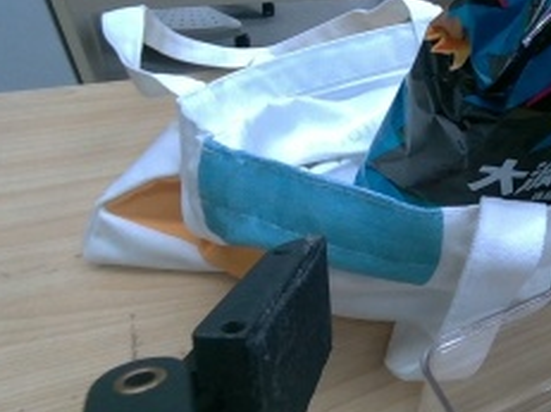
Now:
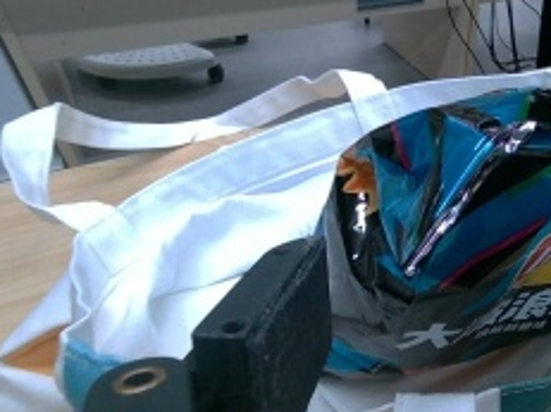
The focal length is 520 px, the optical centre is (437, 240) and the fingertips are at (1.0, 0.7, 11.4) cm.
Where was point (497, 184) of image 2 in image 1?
out of view
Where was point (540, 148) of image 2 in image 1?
out of view
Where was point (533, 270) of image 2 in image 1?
out of view
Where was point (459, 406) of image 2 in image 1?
[534, 212]
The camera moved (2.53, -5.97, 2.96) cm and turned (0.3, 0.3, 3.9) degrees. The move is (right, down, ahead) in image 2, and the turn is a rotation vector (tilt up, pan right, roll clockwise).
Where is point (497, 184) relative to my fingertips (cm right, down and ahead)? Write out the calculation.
In image 1: out of view, so can't triangulate
Depth ~ 14.7 cm
Right of the camera = (x - centre x) * depth / focal length = (497 - 437) * 14.7 / 520 = 1.7 cm
Down from the camera = (y - centre y) * depth / focal length = (184 - 240) * 14.7 / 520 = -1.6 cm
Offset = (right, down, depth) - fingertips = (1.7, -1.6, 14.7) - (1.0, 0.7, 11.4) = (0.7, -2.3, 3.3) cm
Would the fingertips close on that exact spot? no
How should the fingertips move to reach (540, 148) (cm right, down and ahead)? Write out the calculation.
In image 1: out of view, so can't triangulate
Depth ~ 14.7 cm
Right of the camera = (x - centre x) * depth / focal length = (540 - 437) * 14.7 / 520 = 2.9 cm
Down from the camera = (y - centre y) * depth / focal length = (148 - 240) * 14.7 / 520 = -2.6 cm
Offset = (right, down, depth) - fingertips = (2.9, -2.6, 14.7) - (1.0, 0.7, 11.4) = (1.9, -3.3, 3.3) cm
Would the fingertips close on that exact spot? no
